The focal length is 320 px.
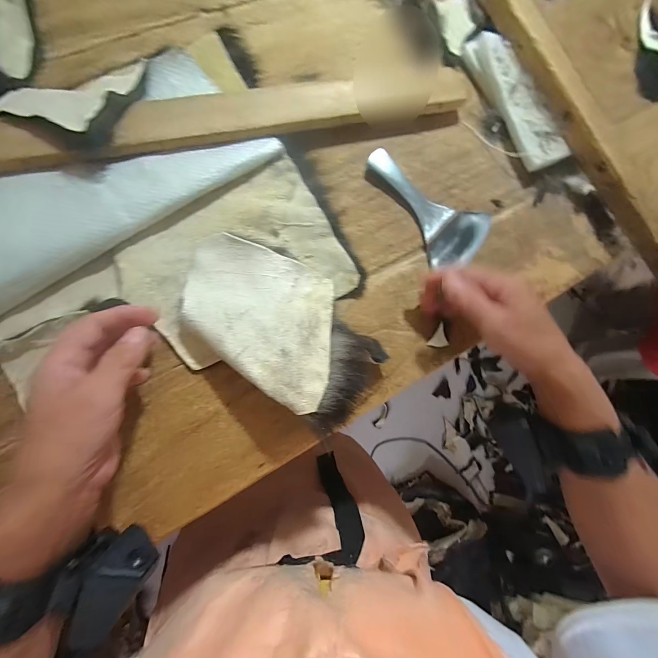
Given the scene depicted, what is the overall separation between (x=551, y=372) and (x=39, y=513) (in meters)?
0.331

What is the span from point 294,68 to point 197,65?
0.093m

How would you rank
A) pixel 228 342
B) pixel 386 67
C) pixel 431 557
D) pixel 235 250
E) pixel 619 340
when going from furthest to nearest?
pixel 619 340 → pixel 431 557 → pixel 386 67 → pixel 235 250 → pixel 228 342

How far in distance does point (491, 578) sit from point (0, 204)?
168.1 centimetres

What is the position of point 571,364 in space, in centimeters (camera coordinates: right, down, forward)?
(18.0, 2.6, 23.7)

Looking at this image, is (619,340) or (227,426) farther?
(619,340)

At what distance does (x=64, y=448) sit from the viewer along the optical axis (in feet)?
0.581

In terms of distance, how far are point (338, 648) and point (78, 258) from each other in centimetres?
32.2

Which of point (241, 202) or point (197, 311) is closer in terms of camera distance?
point (197, 311)

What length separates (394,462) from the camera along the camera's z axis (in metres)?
1.244

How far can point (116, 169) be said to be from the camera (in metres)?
0.270

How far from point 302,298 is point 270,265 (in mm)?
41

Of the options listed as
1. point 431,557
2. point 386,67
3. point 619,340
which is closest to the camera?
point 386,67

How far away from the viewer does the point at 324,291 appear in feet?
0.940

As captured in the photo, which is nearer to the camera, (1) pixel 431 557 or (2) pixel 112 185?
(2) pixel 112 185

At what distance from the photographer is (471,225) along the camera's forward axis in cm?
33.0

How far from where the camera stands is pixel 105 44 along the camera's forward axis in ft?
1.026

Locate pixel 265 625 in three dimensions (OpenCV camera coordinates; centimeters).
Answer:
(-4.1, 19.1, 21.0)

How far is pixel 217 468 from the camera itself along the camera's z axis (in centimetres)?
27.7

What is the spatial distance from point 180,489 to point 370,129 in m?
0.372

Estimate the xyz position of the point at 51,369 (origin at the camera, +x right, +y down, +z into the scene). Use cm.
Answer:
(-16.5, 2.4, 19.4)

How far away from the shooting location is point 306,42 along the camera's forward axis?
1.078 ft

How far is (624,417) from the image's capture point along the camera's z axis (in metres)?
1.379
